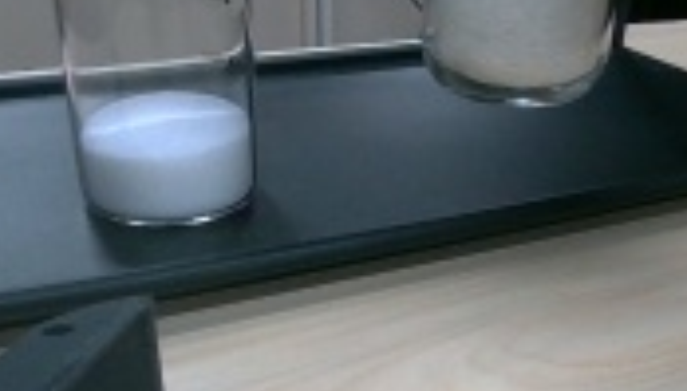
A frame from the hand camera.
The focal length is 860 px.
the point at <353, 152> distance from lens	14 in
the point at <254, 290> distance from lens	10 in
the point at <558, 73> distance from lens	10 in
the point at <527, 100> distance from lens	10 in
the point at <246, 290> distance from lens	11 in
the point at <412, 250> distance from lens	11 in
